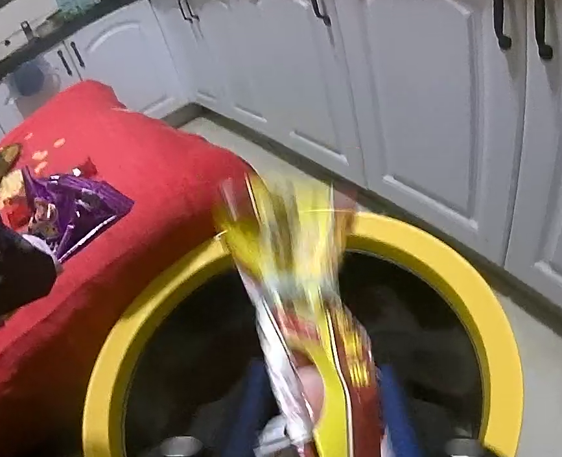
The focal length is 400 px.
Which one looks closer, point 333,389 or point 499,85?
point 333,389

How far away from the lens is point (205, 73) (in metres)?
1.51

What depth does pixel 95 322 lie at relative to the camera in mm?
265

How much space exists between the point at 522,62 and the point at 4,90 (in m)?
1.79

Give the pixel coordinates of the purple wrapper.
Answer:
(72, 205)

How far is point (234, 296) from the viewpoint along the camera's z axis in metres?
0.33

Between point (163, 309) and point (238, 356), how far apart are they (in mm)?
99

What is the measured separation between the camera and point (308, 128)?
107.2cm

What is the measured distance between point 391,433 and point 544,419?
674 mm

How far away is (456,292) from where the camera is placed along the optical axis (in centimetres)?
22.1

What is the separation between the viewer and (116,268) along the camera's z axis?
27.1cm

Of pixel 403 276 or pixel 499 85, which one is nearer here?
pixel 403 276

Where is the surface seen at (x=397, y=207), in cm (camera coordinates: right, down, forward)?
(28.7, -5.7, 96.4)

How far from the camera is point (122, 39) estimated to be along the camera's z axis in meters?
1.53

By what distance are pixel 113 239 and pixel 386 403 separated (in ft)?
0.79

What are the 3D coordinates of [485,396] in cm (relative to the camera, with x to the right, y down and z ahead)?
(10.7, 8.7, 17.6)

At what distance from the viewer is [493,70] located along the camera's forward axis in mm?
478
